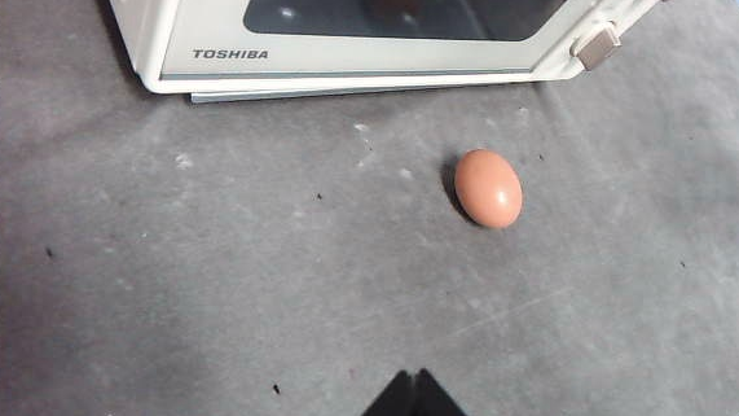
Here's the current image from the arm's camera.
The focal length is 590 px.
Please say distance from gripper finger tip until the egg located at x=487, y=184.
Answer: 29.5 cm
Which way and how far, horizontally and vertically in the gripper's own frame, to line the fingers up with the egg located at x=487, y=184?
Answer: right: 4.9 cm, down: 3.2 cm
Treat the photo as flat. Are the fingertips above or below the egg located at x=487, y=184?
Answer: below
